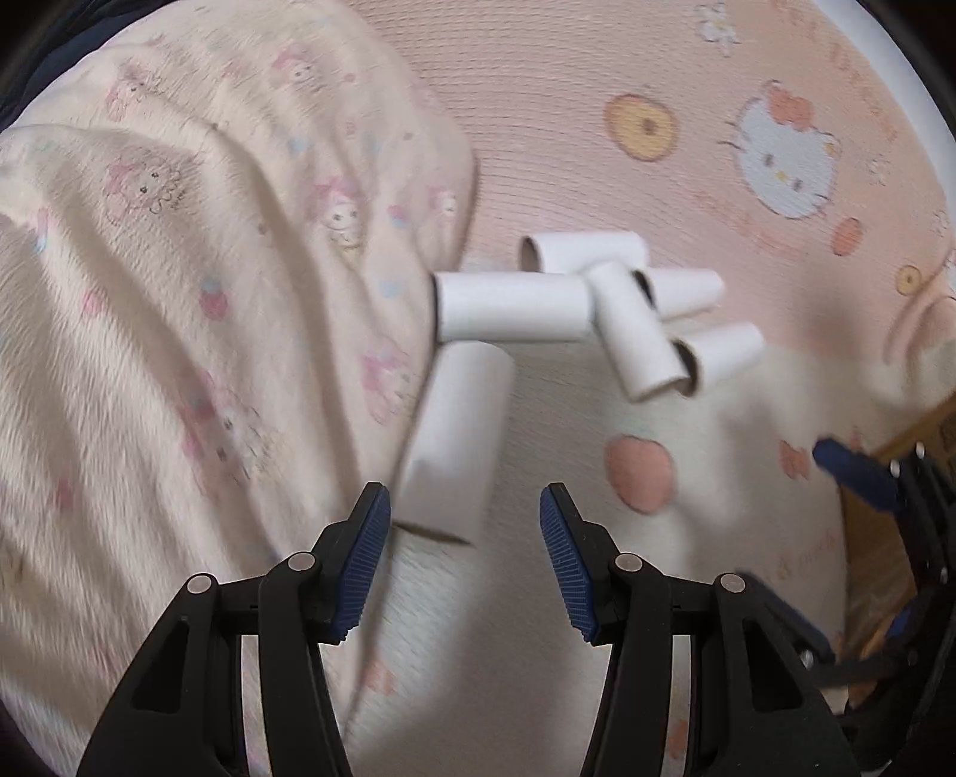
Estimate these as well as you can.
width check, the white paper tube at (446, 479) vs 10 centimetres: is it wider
No.
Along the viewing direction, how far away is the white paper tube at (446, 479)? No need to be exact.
Close to 6 inches.
